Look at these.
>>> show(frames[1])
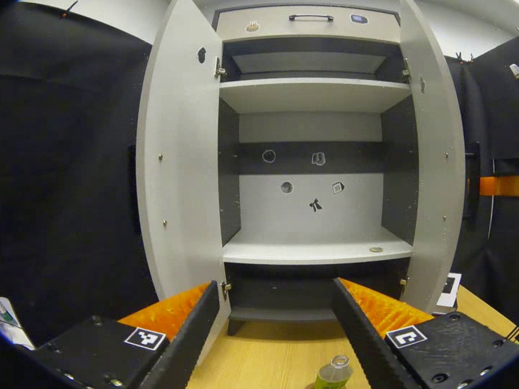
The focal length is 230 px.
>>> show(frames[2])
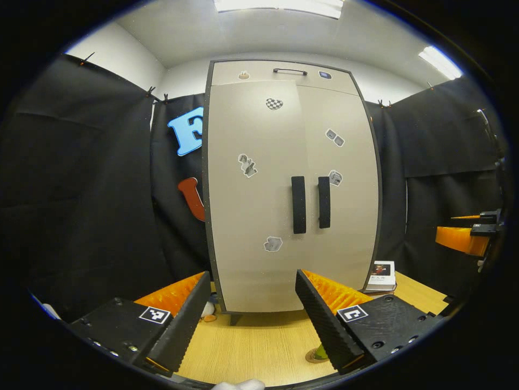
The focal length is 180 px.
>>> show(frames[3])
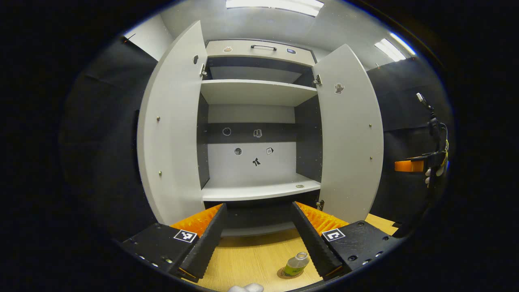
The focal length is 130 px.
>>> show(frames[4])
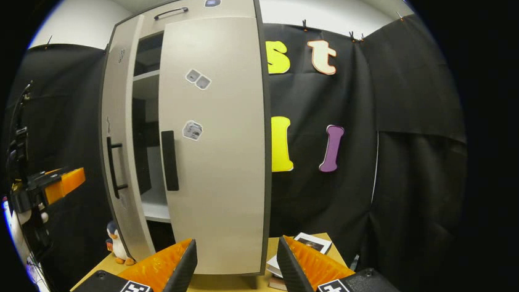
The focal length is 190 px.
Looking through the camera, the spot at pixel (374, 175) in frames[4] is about 1.061 m away.
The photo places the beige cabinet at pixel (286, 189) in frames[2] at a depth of 0.411 m.
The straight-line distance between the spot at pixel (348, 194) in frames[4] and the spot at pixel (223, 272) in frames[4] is 0.941 m.
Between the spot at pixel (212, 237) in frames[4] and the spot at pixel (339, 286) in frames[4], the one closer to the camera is the spot at pixel (339, 286) in frames[4].
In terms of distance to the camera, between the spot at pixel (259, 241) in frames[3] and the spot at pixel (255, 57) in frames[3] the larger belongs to the spot at pixel (259, 241) in frames[3].
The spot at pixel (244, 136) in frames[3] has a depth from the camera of 0.661 m.
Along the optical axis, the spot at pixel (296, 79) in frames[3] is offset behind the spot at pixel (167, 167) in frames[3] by 0.415 m.
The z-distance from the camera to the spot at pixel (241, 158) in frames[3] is 0.664 m.
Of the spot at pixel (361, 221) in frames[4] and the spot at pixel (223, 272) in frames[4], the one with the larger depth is the spot at pixel (361, 221) in frames[4].
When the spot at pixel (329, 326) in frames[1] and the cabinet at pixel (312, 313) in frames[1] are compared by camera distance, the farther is the spot at pixel (329, 326) in frames[1].
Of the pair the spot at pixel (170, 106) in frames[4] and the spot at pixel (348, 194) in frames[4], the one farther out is the spot at pixel (348, 194) in frames[4].
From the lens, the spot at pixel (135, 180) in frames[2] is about 0.759 m away.
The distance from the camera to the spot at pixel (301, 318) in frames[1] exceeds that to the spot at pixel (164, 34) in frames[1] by 0.292 m.
